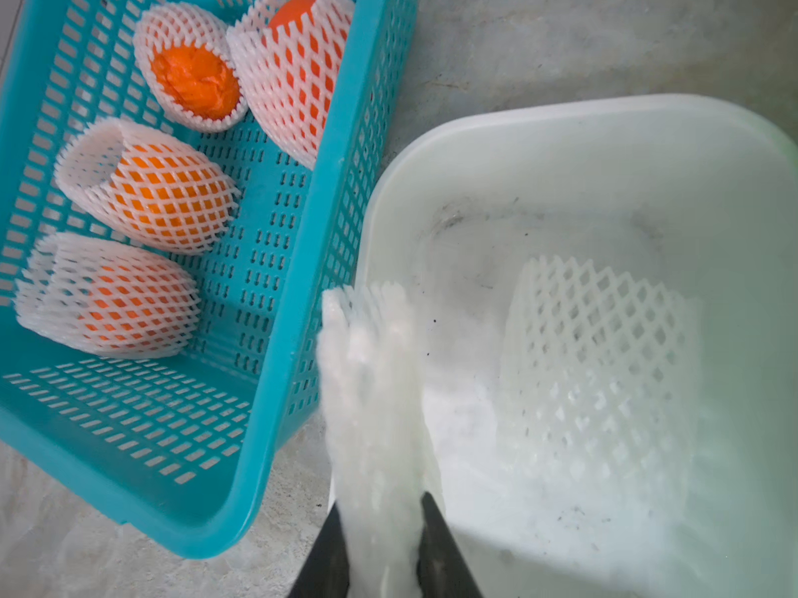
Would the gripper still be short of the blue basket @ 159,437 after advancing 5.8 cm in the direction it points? Yes.
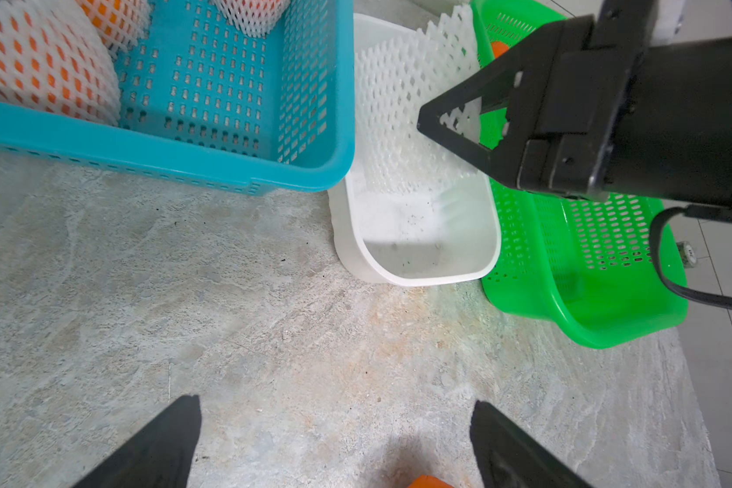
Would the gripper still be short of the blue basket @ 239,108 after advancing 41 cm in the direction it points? No.
